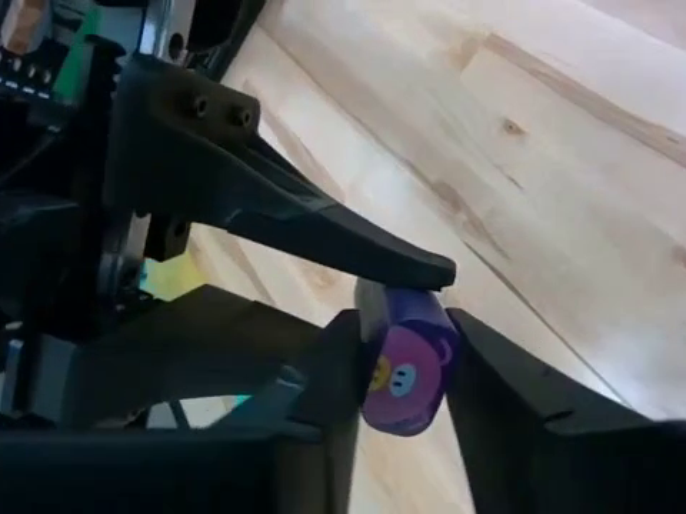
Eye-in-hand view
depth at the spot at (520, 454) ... 3 inches.
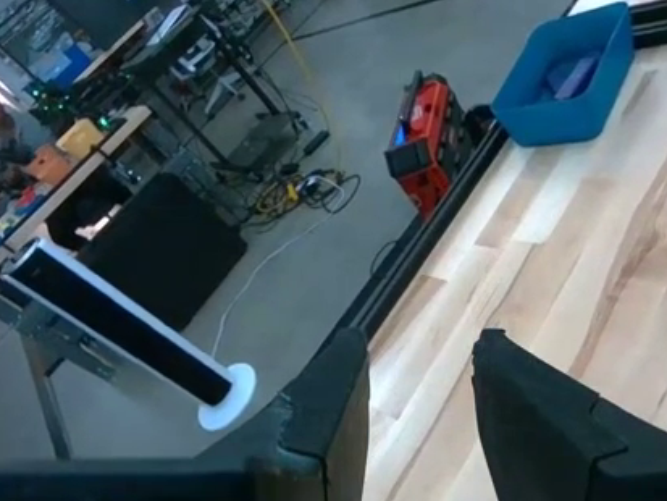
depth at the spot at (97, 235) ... 99 inches.
